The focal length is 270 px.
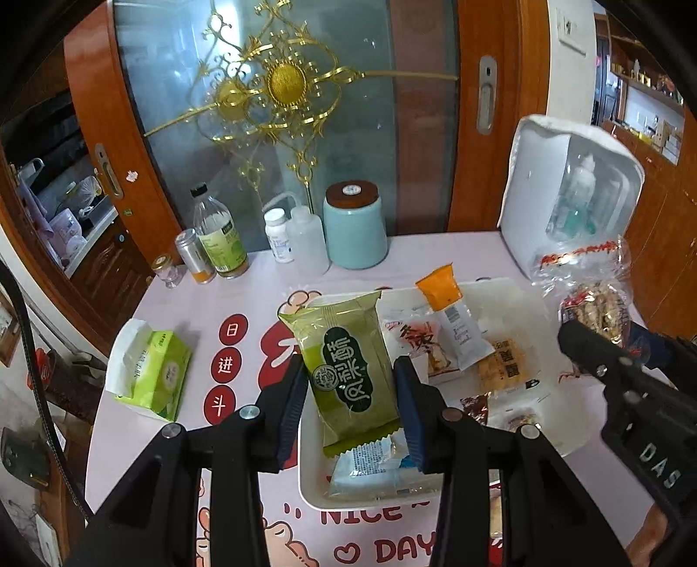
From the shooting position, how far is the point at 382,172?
0.487m

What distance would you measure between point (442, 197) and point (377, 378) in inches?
20.27

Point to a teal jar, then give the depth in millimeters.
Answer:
(355, 227), 417 millimeters

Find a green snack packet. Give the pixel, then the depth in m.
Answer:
(346, 371), 0.110 m

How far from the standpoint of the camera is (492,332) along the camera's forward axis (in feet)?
1.095

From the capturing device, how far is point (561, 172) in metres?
0.259

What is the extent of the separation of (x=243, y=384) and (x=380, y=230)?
332mm

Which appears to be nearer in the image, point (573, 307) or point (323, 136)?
point (573, 307)

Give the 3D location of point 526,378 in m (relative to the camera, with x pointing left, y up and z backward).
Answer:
(-0.224, -0.102, -0.267)

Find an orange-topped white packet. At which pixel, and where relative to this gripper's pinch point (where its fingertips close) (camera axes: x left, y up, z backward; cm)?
(453, 323), offset (-12.9, 0.2, -17.3)

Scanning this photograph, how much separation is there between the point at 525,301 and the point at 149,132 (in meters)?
0.718

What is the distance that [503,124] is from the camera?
36.4cm

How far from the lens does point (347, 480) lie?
0.722 ft

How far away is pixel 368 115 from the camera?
39.4cm

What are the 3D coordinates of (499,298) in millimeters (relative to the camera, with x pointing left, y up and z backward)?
(-224, -5, -348)

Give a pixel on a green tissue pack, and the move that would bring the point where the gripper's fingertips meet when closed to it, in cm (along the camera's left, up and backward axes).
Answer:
(157, 375), offset (26.7, -7.8, -16.7)

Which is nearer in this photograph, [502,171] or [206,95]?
[206,95]

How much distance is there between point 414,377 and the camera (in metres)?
0.098

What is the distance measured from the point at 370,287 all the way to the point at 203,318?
1.024 feet

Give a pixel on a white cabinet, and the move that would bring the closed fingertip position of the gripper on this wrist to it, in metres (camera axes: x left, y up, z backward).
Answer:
(566, 196), offset (-0.355, 0.194, -0.169)

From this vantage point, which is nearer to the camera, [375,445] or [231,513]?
[231,513]

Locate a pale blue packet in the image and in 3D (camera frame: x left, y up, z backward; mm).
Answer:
(370, 462), at (-24, -162, -223)

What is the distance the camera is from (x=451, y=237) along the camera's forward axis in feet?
1.728
